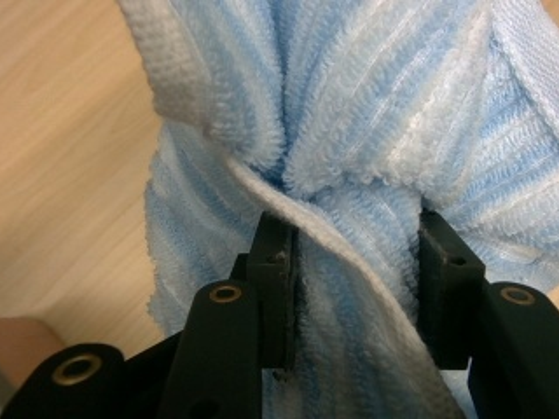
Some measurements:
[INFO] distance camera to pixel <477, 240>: 4.1 in.
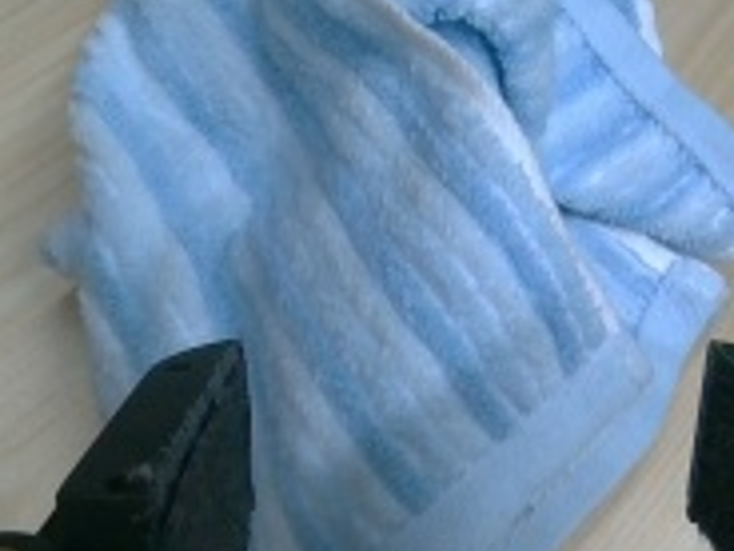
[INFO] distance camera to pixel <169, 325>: 6.4 in.
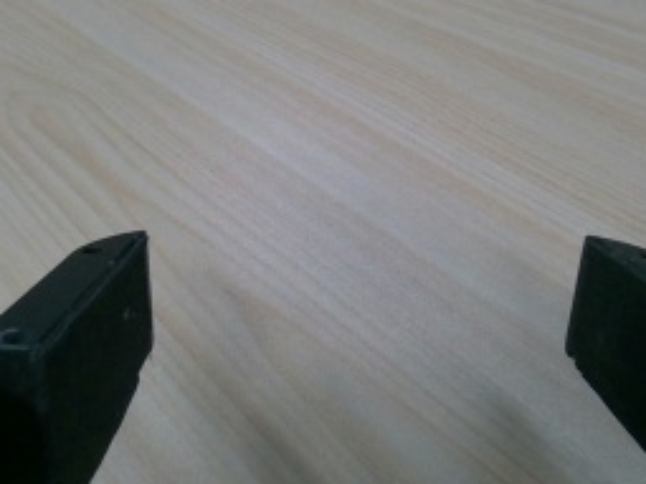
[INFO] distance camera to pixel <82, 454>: 2.8 in.
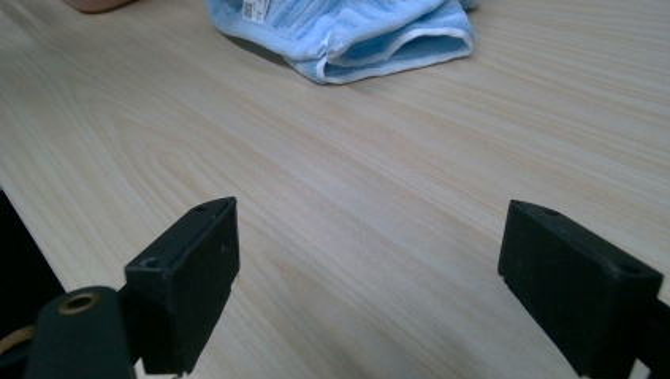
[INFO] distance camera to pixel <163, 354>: 2.5 in.
